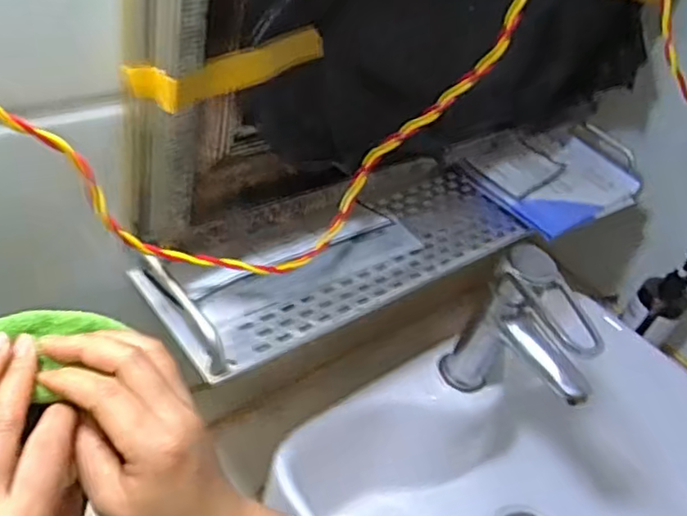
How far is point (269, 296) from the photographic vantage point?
1.611 ft

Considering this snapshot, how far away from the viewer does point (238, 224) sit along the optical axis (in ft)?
1.535

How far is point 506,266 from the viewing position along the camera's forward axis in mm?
542

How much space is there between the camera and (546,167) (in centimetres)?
69.5

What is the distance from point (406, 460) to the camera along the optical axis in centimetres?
63.3

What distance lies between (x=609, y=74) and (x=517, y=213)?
215mm

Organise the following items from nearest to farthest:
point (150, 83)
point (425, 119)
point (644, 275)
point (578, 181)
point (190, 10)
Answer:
point (190, 10) < point (150, 83) < point (425, 119) < point (578, 181) < point (644, 275)

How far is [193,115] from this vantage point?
1.235ft

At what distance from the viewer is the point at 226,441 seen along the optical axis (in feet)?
2.259

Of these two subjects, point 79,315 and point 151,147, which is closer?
point 79,315

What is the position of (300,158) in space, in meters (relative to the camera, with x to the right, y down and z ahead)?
(-0.033, -0.073, 0.474)

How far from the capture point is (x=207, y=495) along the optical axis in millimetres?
307

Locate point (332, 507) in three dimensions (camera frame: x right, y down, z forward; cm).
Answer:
(-1.2, 23.2, 58.8)

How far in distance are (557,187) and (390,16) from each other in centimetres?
32.9

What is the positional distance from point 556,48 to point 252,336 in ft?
1.456

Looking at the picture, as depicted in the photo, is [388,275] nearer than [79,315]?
No

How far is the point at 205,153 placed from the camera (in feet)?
1.418

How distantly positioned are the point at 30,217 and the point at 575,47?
589 mm

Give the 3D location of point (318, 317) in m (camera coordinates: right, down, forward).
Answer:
(-0.020, 0.047, 0.498)

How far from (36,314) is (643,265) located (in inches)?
27.93

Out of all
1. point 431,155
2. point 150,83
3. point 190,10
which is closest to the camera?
point 190,10

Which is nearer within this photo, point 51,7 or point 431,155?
point 51,7

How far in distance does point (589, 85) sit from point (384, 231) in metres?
0.348
